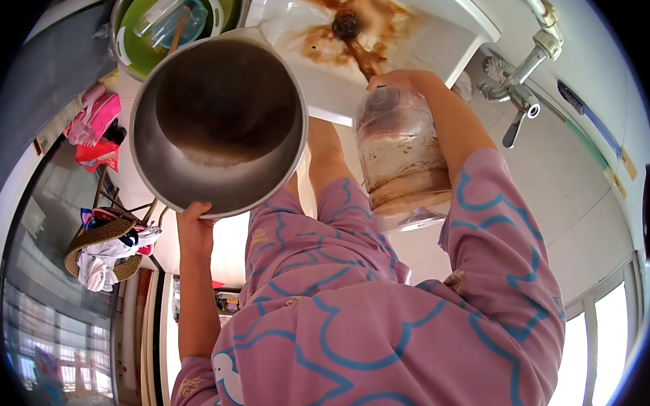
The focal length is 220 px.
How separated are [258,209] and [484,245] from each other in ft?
1.616

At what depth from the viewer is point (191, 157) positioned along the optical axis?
360 millimetres

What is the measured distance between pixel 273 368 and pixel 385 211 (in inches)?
15.07

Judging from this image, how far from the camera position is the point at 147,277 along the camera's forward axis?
2075mm

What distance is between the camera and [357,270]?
0.301 m

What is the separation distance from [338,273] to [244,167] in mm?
255

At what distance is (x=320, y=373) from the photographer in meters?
0.136

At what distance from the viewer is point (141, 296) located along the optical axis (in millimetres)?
1857

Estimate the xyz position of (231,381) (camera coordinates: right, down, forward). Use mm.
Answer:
(-81, 157, 136)

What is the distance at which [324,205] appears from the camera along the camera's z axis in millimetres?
567

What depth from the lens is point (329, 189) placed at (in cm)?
57.8

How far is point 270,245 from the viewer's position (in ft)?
1.512

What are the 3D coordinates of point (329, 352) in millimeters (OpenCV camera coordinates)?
(5, 121, 151)

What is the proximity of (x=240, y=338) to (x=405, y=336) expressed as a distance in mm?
157

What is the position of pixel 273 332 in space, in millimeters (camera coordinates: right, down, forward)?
(-49, 125, 186)

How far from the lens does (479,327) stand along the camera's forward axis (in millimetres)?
121

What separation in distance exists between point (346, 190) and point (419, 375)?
0.475 metres
